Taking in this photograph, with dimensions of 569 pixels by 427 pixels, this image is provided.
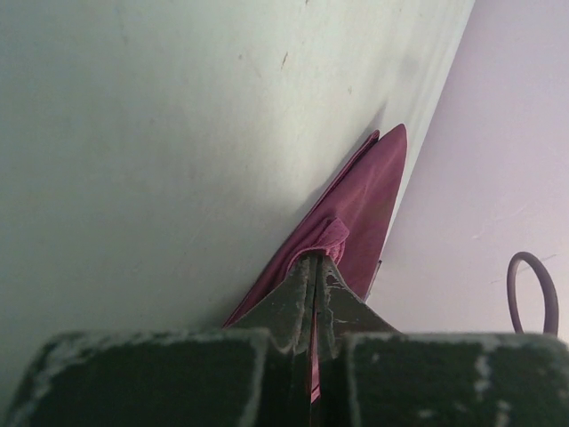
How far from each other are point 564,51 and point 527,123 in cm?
12.2

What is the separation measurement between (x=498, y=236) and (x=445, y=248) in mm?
104

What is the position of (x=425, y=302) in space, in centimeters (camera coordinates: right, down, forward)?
(31.4, 19.7, 82.1)

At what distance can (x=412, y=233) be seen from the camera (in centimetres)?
78.5

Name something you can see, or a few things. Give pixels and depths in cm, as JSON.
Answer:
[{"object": "desk", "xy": [119, 133], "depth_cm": 4.9}, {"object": "napkin", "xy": [371, 187], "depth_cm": 19.0}]

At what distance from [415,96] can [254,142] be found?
0.289 metres

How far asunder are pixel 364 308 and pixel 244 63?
0.191ft

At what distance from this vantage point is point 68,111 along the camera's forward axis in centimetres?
4.2

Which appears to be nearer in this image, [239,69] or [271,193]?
[239,69]

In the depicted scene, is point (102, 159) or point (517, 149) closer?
point (102, 159)

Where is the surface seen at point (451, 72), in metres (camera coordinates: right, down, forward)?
(0.299, -0.253, 0.658)

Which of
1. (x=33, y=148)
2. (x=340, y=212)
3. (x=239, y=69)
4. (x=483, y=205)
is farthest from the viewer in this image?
(x=483, y=205)

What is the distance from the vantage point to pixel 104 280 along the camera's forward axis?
0.057m

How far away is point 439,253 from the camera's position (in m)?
0.772

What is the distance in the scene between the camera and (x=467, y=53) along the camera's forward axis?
0.638 metres

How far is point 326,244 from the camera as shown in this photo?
0.148 meters

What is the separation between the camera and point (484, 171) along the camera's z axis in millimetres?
684

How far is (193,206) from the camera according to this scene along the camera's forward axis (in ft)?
0.231
